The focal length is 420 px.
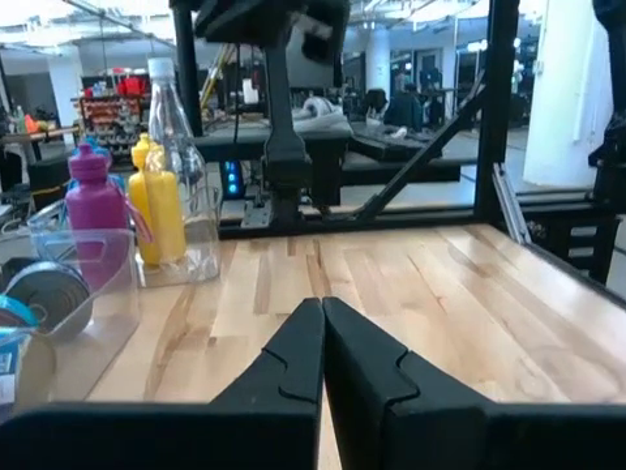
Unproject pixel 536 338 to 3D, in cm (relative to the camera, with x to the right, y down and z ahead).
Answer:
(22.0, 10.3, 42.9)

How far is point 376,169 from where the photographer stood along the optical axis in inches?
42.23

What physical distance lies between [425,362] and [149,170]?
0.582m

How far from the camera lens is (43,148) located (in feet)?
15.703

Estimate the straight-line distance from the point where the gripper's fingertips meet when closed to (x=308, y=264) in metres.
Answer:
0.526

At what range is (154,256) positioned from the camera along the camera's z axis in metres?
0.615

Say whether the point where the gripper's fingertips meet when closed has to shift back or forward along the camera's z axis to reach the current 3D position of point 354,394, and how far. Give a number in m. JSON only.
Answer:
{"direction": "back", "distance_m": 0.034}

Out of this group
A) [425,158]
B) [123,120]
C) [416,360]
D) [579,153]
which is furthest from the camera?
[123,120]

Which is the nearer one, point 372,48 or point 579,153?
point 579,153

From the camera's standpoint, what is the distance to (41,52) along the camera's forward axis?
4467 mm

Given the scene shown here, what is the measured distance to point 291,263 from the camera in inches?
25.35

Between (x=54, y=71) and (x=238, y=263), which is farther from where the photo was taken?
(x=54, y=71)

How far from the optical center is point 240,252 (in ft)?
2.283

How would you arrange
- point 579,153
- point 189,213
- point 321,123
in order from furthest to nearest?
point 579,153
point 321,123
point 189,213

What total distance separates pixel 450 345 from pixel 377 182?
70.5 cm

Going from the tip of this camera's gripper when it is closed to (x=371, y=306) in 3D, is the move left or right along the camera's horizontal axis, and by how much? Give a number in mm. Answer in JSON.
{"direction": "right", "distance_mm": 65}

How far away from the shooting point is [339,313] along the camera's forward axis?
0.094m

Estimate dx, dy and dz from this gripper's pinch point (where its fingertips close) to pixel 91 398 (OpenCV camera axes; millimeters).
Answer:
(-199, 125, 249)

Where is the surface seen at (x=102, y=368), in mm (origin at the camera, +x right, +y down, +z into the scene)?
(-206, 131, 397)

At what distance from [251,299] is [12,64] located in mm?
5494

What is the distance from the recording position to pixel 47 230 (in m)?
0.537

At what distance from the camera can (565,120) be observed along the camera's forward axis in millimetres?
3996

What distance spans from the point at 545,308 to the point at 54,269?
1.760 feet

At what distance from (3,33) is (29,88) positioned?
58.2cm

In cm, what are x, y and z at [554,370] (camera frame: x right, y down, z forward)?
(21.1, 11.9, 38.2)

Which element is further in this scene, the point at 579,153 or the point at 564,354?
the point at 579,153

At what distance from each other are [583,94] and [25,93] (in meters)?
5.710
